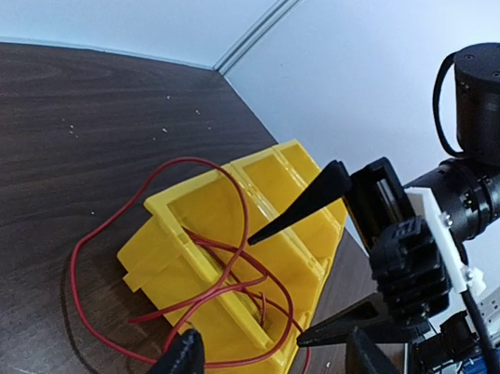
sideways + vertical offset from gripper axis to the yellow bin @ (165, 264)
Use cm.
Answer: Left 7.2 cm and down 4.3 cm.
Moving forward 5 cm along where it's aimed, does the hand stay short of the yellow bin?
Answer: Yes.
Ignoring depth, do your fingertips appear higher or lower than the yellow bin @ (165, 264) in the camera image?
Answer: Lower.
